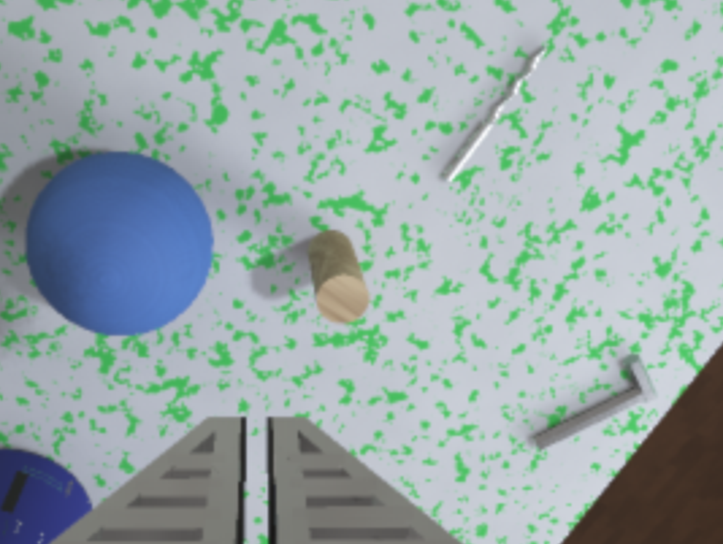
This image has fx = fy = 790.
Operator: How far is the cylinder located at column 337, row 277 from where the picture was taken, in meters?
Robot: 0.278 m
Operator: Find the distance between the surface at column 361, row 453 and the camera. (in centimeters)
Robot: 36.6 cm
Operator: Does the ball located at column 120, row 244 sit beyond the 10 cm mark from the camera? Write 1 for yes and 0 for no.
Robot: 1
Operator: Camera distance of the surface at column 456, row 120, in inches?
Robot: 12.3 in
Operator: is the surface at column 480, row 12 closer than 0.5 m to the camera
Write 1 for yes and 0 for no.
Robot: 1
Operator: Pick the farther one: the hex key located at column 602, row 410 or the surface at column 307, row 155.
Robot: the hex key located at column 602, row 410
